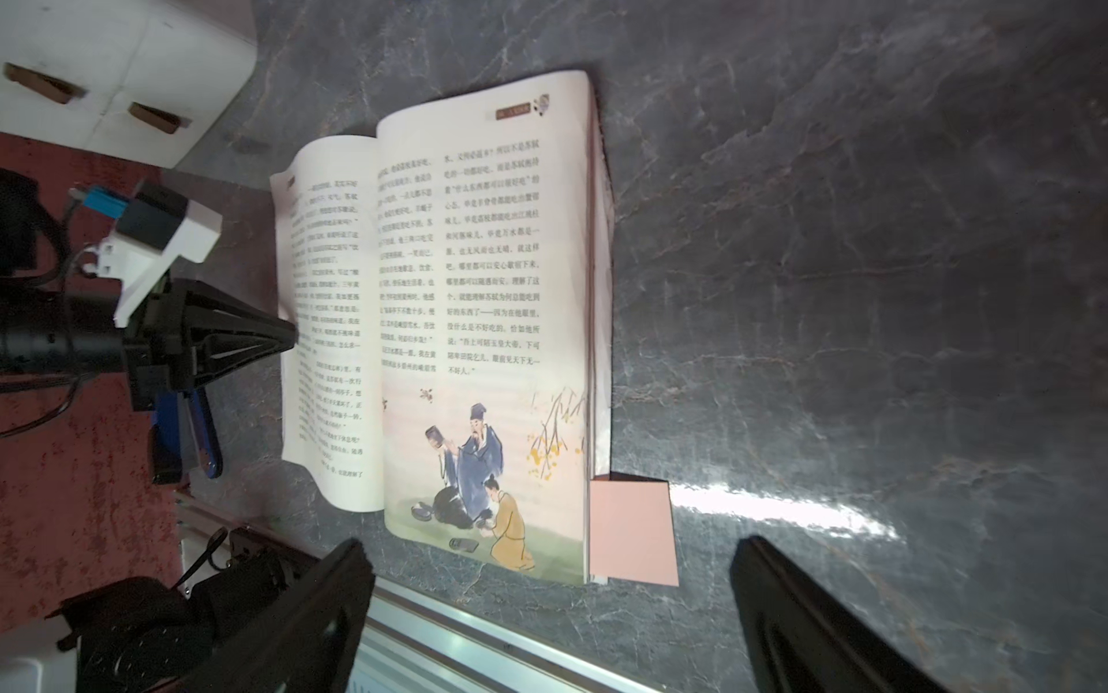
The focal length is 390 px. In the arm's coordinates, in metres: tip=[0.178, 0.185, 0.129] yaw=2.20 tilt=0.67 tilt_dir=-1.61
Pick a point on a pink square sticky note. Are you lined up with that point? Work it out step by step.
Pink square sticky note: at (632, 531)
Going straight down, the gripper lands at: (677, 433)
Offset right in the image ≈ -0.022 m
Offset up in the image ≈ -0.054 m
Image right, in the arm's axes = (cos(yaw), sin(yaw)) = (cos(2.20), sin(2.20)) = (-0.589, 0.808)
Image up, in the arm's axes = (-sin(yaw), cos(yaw)) = (-0.808, -0.589)
Move = offset right * image right + offset up * image up = -0.022 * (-0.589, 0.808) + (-0.054) * (-0.808, -0.589) = (0.057, 0.014) m
New position = tip + move = (0.178, 0.185) + (0.057, 0.014) = (0.235, 0.199) m
Length of the move = sqrt(0.057^2 + 0.014^2) = 0.059 m
Lined up (within 0.02 m)? 0.059 >= 0.02, so no
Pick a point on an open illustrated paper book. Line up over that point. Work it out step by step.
Open illustrated paper book: at (480, 241)
Going straight down, the gripper lands at: (677, 433)
Offset right in the image ≈ -0.121 m
Offset up in the image ≈ 0.098 m
Image right, in the arm's axes = (cos(yaw), sin(yaw)) = (cos(2.20), sin(2.20)) = (-0.589, 0.808)
Image up, in the arm's axes = (-sin(yaw), cos(yaw)) = (-0.808, -0.589)
Move = offset right * image right + offset up * image up = -0.121 * (-0.589, 0.808) + 0.098 * (-0.808, -0.589) = (-0.008, -0.155) m
New position = tip + move = (0.178, 0.185) + (-0.008, -0.155) = (0.170, 0.030) m
Length of the move = sqrt((-0.008)^2 + (-0.155)^2) = 0.155 m
Lined up before moving (within 0.02 m)? 0.155 >= 0.02, so no
